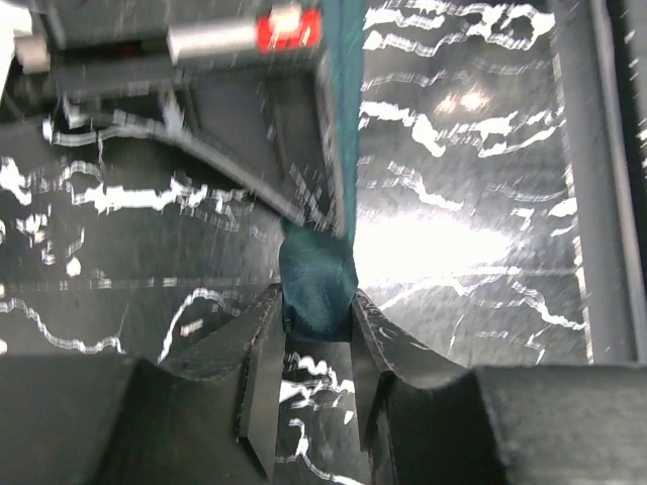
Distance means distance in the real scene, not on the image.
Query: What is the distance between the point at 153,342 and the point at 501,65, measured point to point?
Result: It's about 23 cm.
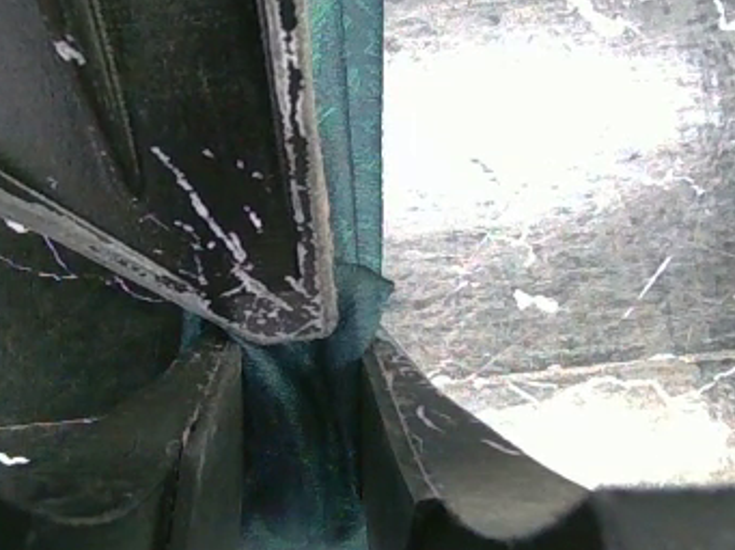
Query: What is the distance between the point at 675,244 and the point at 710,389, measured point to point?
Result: It's about 3 cm.
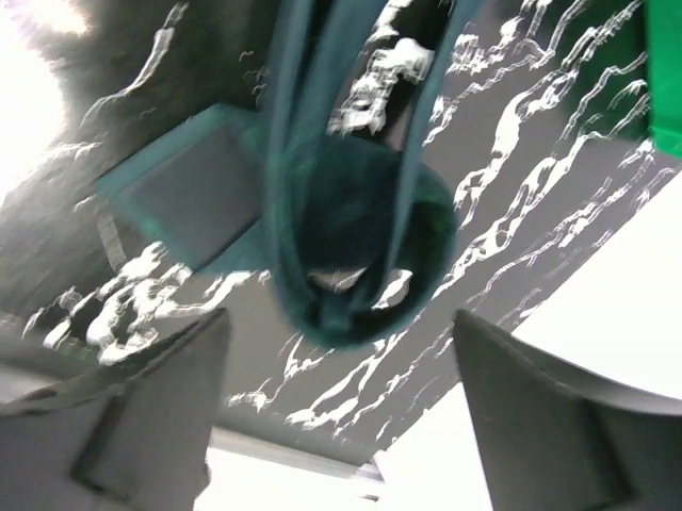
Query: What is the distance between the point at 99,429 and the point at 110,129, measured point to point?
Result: It's about 13 cm.
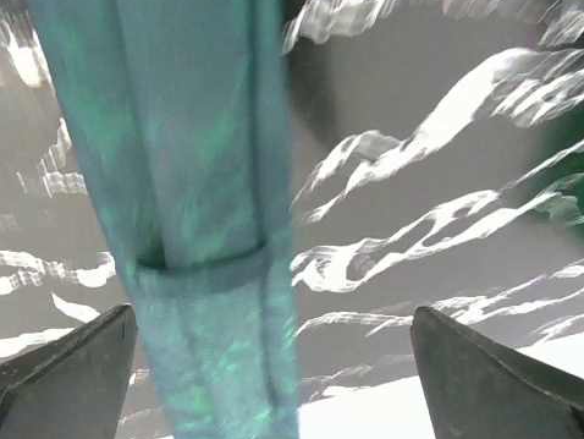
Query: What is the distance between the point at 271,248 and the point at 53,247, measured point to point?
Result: It's about 8 cm.
